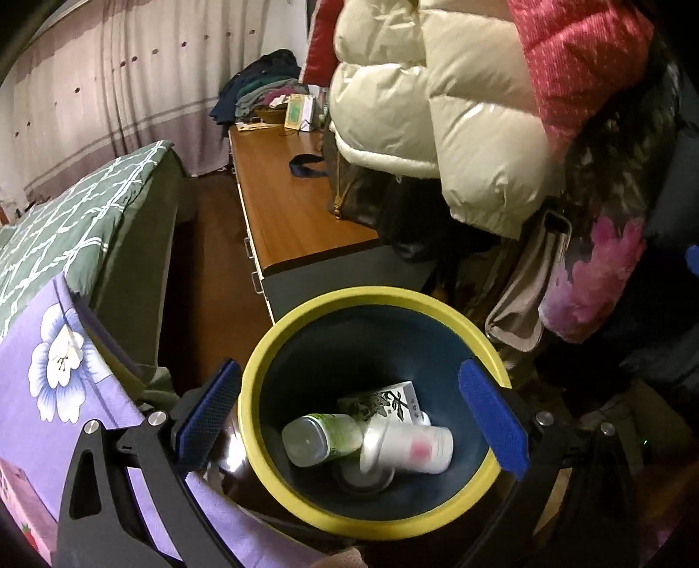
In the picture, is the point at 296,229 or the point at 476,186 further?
the point at 296,229

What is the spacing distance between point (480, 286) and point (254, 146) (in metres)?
1.121

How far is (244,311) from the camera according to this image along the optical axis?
1.177 metres

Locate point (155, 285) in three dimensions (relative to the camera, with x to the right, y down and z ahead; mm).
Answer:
(-729, -12, 837)

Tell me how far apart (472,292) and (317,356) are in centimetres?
34.7

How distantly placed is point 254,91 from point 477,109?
6.388 ft

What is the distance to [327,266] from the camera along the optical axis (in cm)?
53.8

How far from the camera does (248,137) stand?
3.965 ft

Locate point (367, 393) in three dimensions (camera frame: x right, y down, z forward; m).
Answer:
(0.029, 0.148, 0.359)

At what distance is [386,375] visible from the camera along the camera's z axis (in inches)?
13.64

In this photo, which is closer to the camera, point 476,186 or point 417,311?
point 476,186

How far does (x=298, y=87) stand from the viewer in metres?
1.513

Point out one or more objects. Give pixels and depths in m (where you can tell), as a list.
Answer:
- green checked bed (65,236)
- white paper cup (410,450)
- wooden desk (288,200): 0.668 m
- green-labelled bottle (319,439): 0.220 m
- purple flowered cloth (56,362)
- printed carton (385,399): 0.337 m

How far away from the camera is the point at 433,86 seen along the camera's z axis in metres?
0.180

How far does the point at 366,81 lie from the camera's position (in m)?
0.223

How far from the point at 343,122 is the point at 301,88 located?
1.778 m

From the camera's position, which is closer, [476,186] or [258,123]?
[476,186]

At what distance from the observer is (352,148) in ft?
0.984
